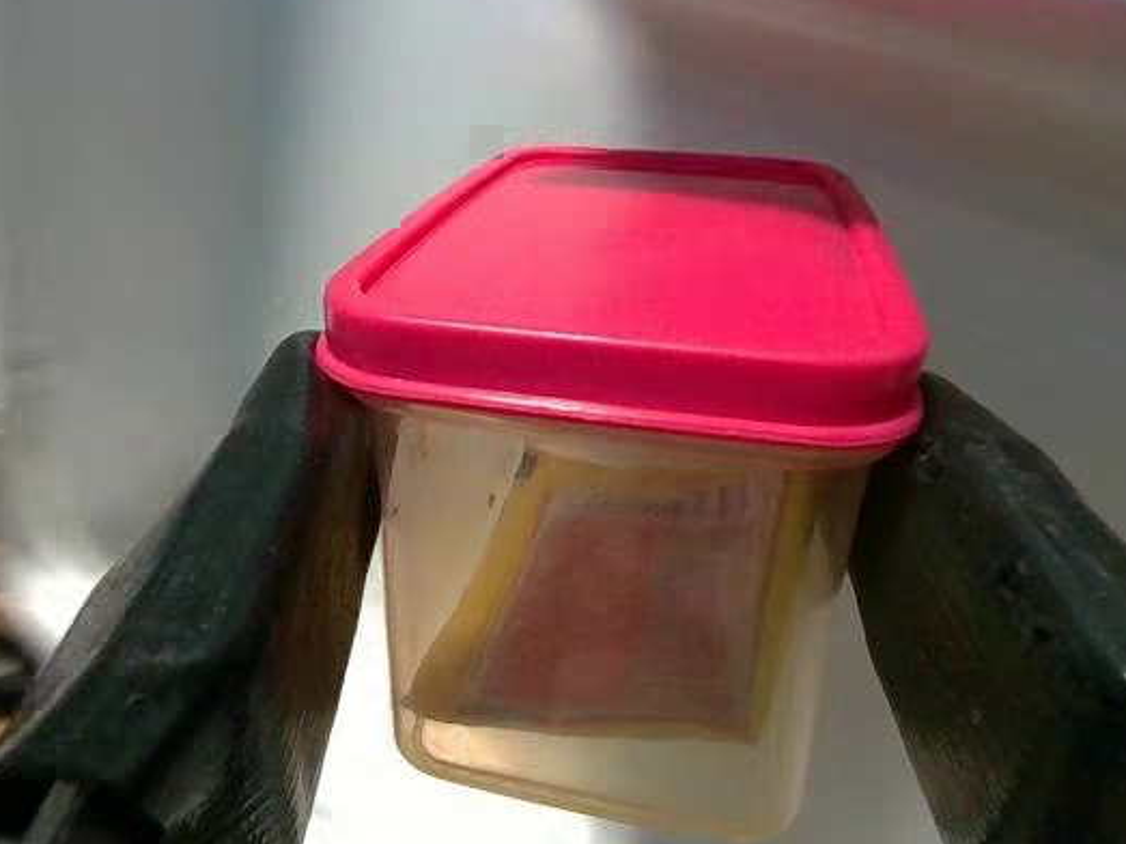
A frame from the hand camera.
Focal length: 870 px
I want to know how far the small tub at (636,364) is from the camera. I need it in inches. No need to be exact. The estimated depth of the small tub at (636,364) from the camera is 3 inches.
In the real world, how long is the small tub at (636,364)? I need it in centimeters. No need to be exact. At its longest, the small tub at (636,364) measures roughly 9 centimeters.
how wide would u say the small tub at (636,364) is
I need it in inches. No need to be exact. The span of the small tub at (636,364) from edge to edge is 2 inches.
